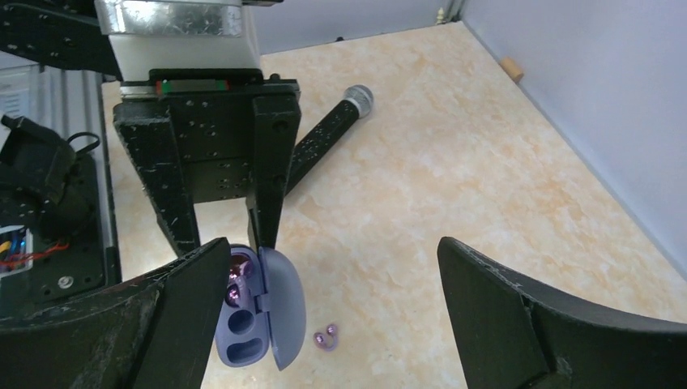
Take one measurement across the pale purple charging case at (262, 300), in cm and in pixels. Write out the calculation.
Actual size: about 6.1 cm
Endpoints: (257, 361), (268, 249)
Size in pixels = sqrt((268 - 257)^2 + (361 - 249)^2) = 113 px
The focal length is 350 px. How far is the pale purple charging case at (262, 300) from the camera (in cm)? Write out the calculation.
Depth = focal length * actual size / size in pixels = 350 * 6.1 / 113 = 18.9 cm
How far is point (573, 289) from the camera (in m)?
0.47
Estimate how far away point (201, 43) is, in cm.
14.4
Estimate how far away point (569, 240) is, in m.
0.50
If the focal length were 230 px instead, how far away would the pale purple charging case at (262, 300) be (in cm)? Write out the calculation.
Depth = focal length * actual size / size in pixels = 230 * 6.1 / 113 = 12.4 cm
